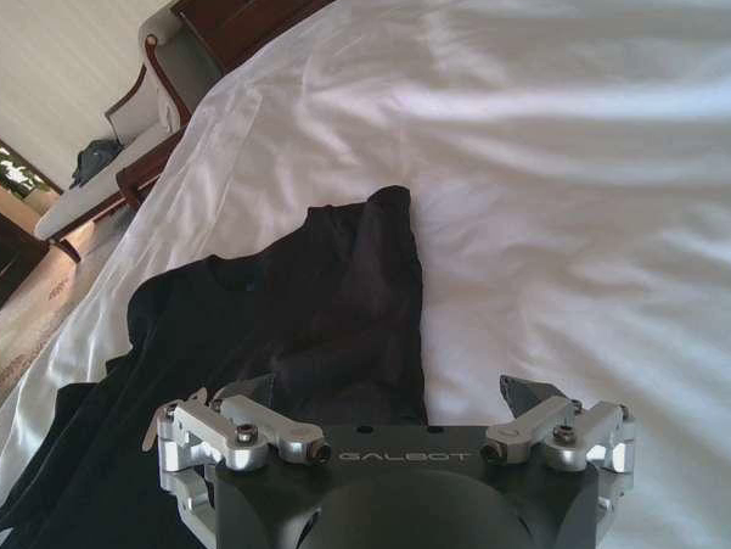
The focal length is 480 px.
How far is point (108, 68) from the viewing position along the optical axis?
337.9 cm

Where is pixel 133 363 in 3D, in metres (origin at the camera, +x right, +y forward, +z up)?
(-0.260, 0.531, -0.100)

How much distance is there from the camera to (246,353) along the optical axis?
0.448 meters

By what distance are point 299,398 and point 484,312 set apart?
0.144m

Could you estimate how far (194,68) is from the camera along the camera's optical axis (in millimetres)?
2913

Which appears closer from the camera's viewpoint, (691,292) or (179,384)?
(691,292)

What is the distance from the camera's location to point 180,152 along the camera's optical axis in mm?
1210

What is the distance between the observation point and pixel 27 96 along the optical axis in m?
3.530

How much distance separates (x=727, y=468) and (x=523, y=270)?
0.538ft

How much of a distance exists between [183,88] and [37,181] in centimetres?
248.2

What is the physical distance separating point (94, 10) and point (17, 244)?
2397 mm

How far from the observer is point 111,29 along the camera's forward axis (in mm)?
3203

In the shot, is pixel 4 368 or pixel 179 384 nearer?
pixel 179 384

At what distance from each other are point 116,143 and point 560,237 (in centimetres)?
402.2

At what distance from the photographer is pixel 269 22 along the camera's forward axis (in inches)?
107.63

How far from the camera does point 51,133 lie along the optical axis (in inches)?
146.65

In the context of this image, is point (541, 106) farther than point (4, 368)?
No

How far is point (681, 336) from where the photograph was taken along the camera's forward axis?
245 mm

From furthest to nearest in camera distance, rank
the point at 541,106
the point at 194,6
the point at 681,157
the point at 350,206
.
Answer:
the point at 194,6 → the point at 350,206 → the point at 541,106 → the point at 681,157

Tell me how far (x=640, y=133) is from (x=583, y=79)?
91mm

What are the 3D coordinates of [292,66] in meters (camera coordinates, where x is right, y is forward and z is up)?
(-0.167, 1.086, 0.476)

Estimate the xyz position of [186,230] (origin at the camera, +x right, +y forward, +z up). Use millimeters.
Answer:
(-289, 770, 71)

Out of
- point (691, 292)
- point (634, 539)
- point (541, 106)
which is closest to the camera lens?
point (634, 539)
